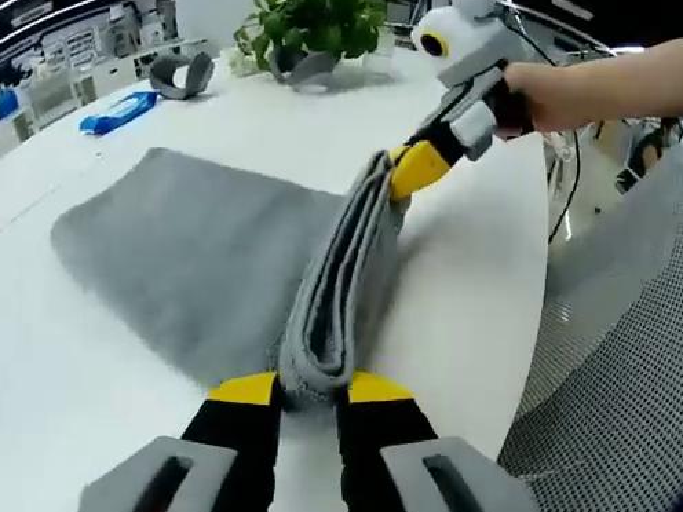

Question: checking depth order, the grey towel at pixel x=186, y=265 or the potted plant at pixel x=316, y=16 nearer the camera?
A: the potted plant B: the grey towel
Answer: B: the grey towel

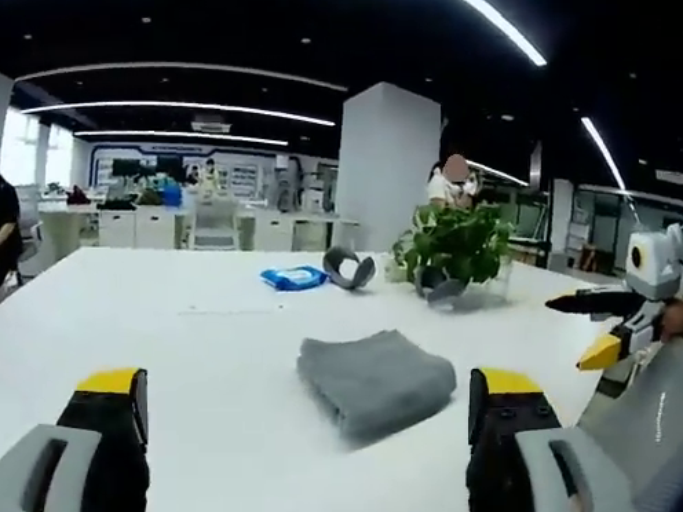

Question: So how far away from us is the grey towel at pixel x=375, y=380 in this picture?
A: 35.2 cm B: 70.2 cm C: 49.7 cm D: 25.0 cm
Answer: A: 35.2 cm

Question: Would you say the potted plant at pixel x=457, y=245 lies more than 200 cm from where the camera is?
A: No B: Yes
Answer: A: No

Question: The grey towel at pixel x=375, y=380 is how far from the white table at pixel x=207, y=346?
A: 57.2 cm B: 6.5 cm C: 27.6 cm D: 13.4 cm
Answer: C: 27.6 cm

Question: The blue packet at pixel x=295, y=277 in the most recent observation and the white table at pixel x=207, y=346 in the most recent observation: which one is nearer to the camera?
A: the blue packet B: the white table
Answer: B: the white table

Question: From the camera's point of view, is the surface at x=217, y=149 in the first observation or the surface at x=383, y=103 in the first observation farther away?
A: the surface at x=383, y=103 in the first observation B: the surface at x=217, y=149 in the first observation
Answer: A: the surface at x=383, y=103 in the first observation

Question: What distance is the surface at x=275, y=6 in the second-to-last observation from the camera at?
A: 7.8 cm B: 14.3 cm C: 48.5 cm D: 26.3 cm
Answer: C: 48.5 cm

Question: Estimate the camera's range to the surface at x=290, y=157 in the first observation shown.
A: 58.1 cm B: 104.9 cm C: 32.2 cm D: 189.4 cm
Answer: C: 32.2 cm

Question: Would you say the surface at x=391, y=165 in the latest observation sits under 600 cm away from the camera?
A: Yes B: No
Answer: A: Yes

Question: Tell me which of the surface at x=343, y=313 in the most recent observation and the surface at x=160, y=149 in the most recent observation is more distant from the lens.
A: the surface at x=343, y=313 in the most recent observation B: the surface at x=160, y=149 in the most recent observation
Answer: B: the surface at x=160, y=149 in the most recent observation

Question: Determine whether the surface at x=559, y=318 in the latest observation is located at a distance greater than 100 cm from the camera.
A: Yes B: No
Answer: B: No

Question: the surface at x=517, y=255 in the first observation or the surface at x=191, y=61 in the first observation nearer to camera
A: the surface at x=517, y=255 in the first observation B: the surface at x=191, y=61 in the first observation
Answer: A: the surface at x=517, y=255 in the first observation

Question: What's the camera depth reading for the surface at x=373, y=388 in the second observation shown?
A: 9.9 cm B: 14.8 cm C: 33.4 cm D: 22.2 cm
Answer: C: 33.4 cm

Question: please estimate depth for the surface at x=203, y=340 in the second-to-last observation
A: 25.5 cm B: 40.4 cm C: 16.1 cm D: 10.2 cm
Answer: C: 16.1 cm

